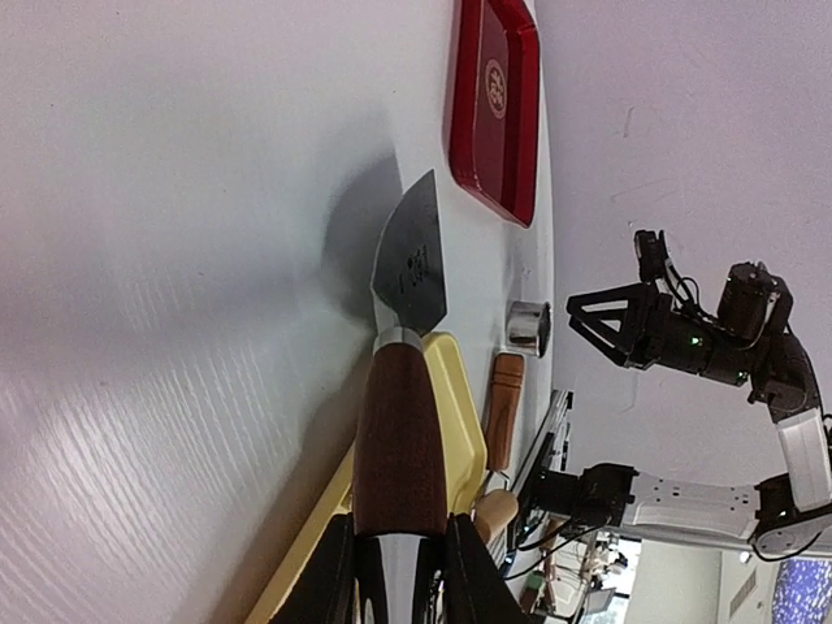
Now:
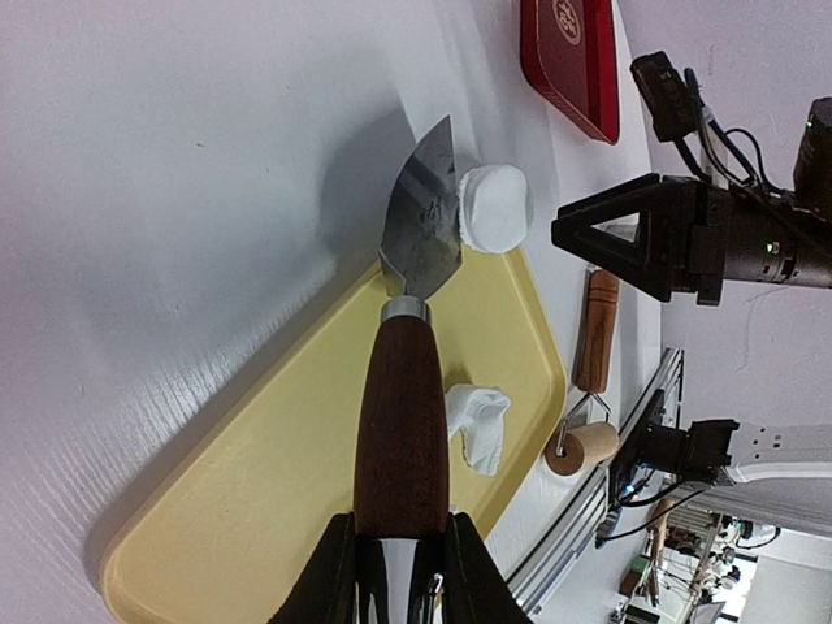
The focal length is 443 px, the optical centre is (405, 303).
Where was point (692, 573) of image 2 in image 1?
[580, 561]
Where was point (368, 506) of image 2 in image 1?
on the gripper
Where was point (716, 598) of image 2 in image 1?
[607, 584]
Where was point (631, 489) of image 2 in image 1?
[526, 529]
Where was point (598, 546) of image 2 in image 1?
hidden
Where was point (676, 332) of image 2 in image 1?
[565, 376]
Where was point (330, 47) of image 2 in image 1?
[254, 201]
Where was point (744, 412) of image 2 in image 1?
[629, 447]
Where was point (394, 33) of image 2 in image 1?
[326, 161]
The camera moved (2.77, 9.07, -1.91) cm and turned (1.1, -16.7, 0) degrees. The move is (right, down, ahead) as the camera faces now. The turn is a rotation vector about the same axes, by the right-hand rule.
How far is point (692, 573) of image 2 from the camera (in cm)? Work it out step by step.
Match in image 1: (580, 561)
Lens distortion: too large to triangulate
Depth by eye ≈ 205.8 cm
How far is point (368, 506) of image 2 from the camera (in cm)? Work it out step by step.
Match in image 1: it moves with the camera, so can't triangulate
Depth by eye ≈ 9.6 cm
